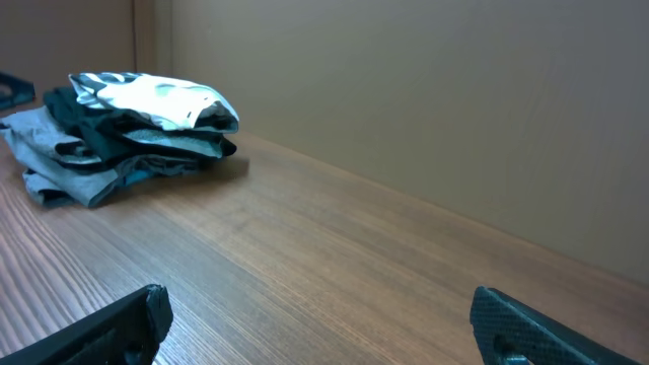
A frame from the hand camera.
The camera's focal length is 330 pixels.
### What distance separates the spot at (584,82) from the camera? Roughly is fine. Say it as you would aloud.
four hundred sixty-two millimetres

### What's the camera depth reading for the spot at (507,267)? Roughly is fine. Say it as you would aloud.
four hundred seventy-two millimetres

### Figure out whether the spot at (292,169) or the spot at (462,101) is nearer the camera.
the spot at (462,101)

### So how far is the spot at (292,169) from the spot at (284,198)? Roughly is fine. Say it as you would aloud.
one hundred thirty-one millimetres

### Who's closer to the camera, the spot at (284,198) or the spot at (84,246)?
the spot at (84,246)

### distance from camera to the spot at (412,231)? Roughly is fine. Say it as you would aloud.
five hundred twenty-seven millimetres

